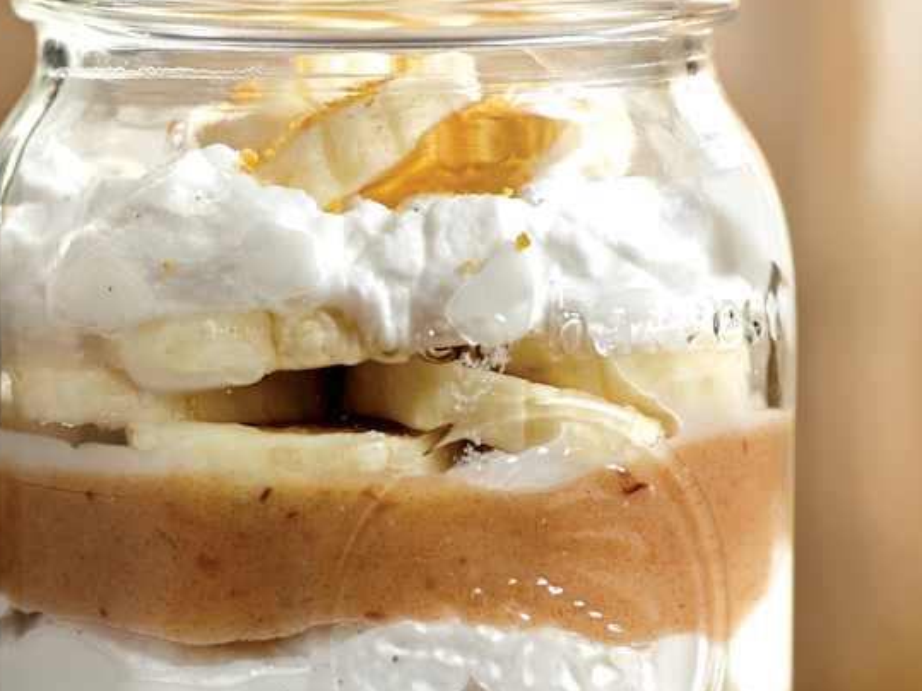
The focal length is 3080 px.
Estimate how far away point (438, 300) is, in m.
0.28
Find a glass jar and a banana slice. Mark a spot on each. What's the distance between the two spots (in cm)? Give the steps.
Glass jar: at (375, 478), depth ~ 28.7 cm
Banana slice: at (147, 407), depth ~ 29.2 cm
Difference across the image ~ 2.3 cm
Depth difference = 29.2 - 28.7 = 0.5 cm
Straight-line distance = sqrt(difference across the image**2 + depth difference**2) = sqrt(2.3**2 + 0.5**2) = 2.4 cm
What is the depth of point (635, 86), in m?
0.31
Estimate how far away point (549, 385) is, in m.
0.29
